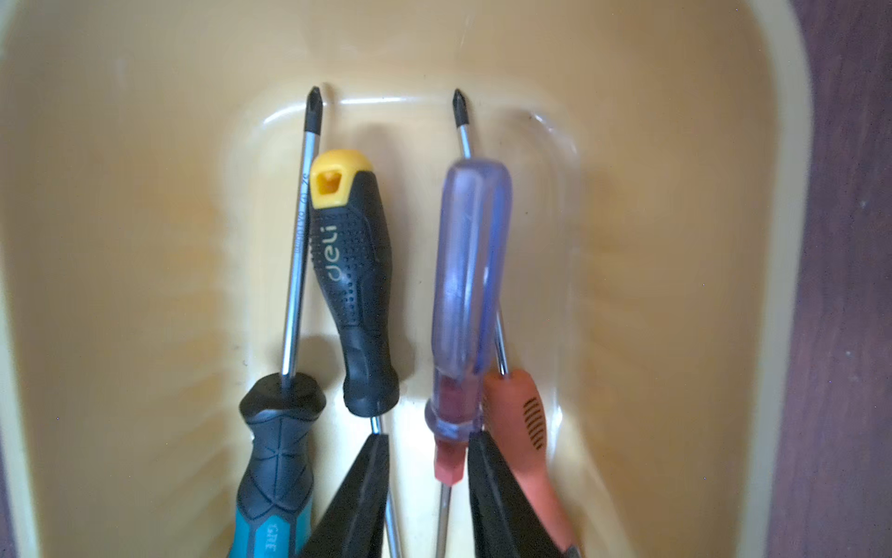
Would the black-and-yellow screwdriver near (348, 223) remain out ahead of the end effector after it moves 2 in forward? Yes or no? No
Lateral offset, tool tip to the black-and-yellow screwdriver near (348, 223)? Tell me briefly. 1.0 in to the left, roughly.
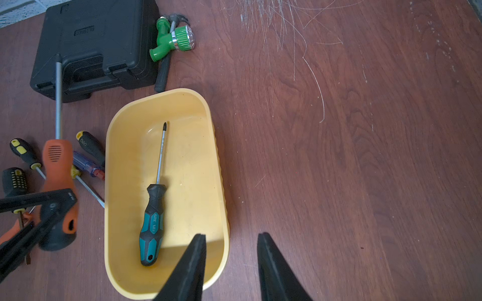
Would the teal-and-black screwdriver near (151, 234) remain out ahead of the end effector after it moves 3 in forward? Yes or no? Yes
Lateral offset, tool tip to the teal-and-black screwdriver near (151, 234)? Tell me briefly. 4.8 in to the left, roughly.
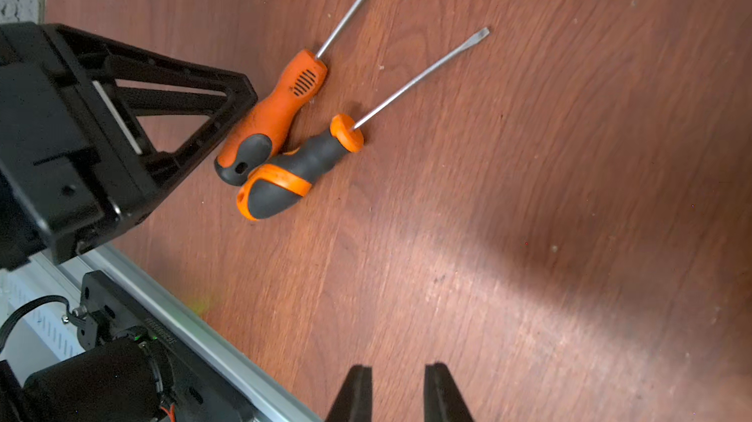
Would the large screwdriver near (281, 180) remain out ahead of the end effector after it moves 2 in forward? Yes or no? Yes
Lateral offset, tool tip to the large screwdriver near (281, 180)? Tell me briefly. 2.5 in to the left, roughly.
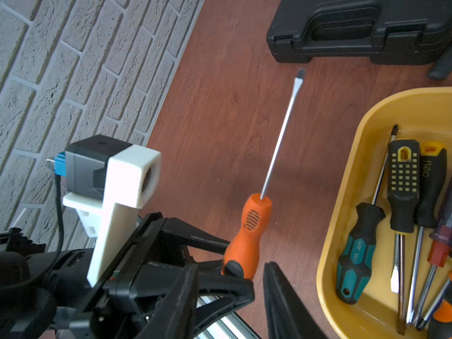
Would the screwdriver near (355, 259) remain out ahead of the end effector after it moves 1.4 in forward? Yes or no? Yes
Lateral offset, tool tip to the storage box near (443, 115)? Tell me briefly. 8.9 in to the right, roughly.
